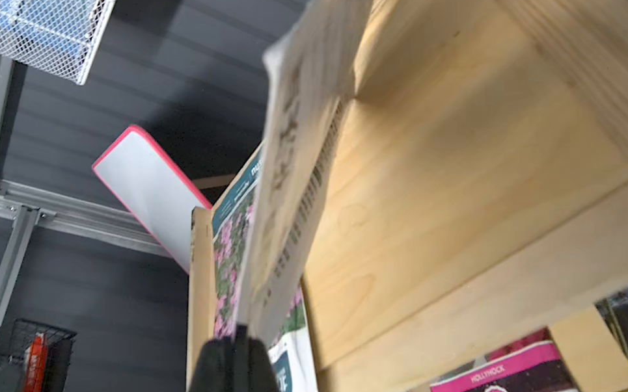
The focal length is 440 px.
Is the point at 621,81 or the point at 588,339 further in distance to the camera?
the point at 588,339

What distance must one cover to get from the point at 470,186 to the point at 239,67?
477mm

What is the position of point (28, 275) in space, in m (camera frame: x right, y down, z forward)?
(-0.490, 0.128, 0.709)

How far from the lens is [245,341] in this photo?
9.5cm

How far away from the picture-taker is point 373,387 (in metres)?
0.201

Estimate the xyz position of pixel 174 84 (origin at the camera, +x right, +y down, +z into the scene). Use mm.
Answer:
(-206, -153, 603)

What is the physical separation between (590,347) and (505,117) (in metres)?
0.221

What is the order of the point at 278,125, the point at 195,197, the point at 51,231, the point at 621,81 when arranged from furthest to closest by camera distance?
the point at 51,231, the point at 195,197, the point at 621,81, the point at 278,125

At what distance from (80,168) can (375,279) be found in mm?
668

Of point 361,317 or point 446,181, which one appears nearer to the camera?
point 446,181

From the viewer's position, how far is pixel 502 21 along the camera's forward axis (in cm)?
18.1

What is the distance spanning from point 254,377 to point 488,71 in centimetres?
14.7

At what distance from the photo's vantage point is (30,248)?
72.8 centimetres

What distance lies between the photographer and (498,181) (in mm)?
174

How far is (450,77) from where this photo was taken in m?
0.201

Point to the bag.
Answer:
(314,149)

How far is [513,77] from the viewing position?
174 mm

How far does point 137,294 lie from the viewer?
820 mm
